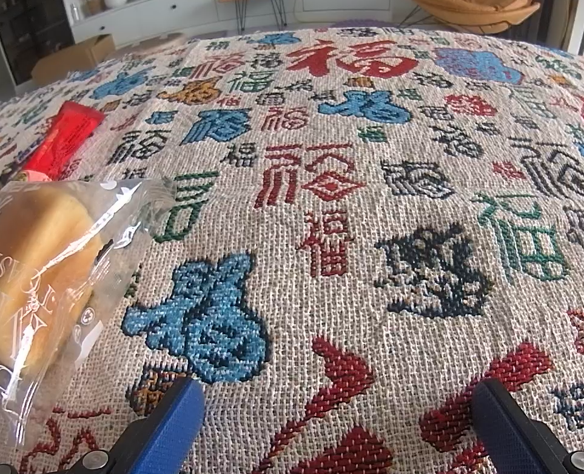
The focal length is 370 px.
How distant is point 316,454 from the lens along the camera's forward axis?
97 millimetres

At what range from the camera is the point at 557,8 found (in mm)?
1474

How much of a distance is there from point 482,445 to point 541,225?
109mm

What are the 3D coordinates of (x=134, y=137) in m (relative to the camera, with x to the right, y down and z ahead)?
(-0.113, -0.073, 0.246)

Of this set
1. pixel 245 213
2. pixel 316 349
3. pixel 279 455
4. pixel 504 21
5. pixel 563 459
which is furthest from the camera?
pixel 504 21

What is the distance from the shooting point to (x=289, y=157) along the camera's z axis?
0.203m

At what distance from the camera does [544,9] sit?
155.3cm

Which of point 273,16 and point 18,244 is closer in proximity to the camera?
point 18,244

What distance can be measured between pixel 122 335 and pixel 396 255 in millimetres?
114

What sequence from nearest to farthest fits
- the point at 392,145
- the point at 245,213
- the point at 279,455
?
the point at 279,455 < the point at 245,213 < the point at 392,145

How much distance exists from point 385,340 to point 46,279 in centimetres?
11.6

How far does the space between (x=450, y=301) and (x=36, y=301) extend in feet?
0.473

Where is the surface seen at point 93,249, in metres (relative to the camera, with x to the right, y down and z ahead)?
(-0.070, 0.002, 0.119)

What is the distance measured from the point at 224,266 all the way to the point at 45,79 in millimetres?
3021

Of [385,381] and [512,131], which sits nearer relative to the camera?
[385,381]

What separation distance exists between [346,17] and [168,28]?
4.081 feet

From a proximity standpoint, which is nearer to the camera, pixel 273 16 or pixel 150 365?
pixel 150 365

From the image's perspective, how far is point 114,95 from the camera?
32.7 cm

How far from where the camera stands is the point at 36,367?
9.0 centimetres

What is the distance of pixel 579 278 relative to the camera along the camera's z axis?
0.419 ft

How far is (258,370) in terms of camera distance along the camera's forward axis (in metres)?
0.119

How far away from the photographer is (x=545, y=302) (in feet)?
0.402

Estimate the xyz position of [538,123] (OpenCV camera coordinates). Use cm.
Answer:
(17.3, -8.8, 21.9)
